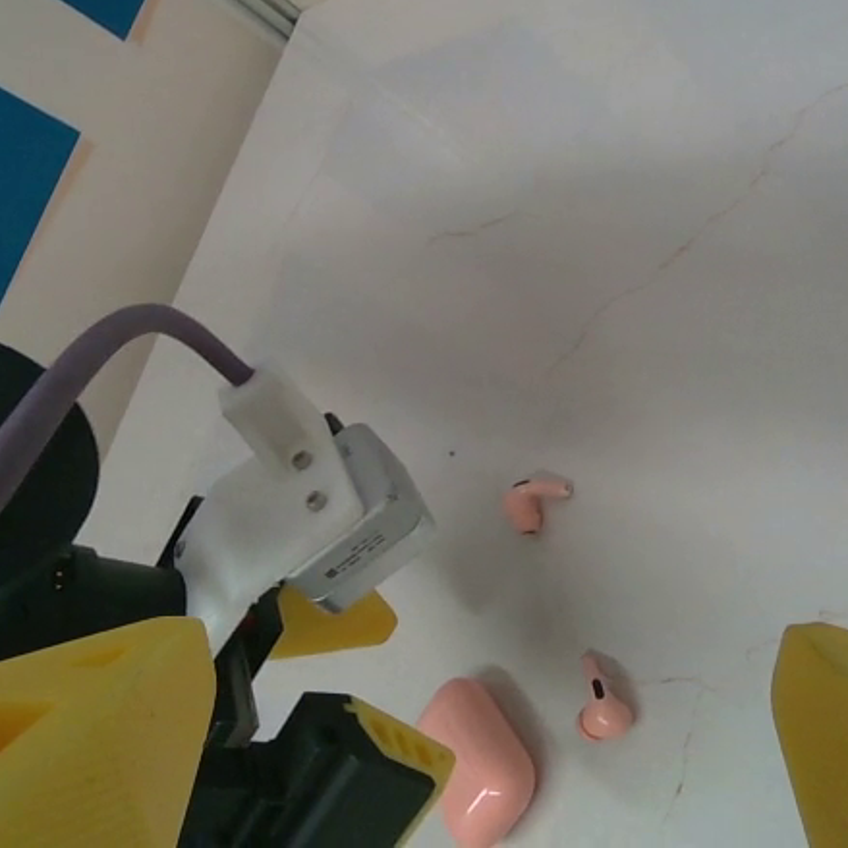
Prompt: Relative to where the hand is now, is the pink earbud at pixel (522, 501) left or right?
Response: right

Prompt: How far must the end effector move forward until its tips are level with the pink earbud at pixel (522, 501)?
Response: 20.4 centimeters

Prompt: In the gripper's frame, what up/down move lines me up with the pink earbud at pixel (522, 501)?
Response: down: 12.1 centimeters

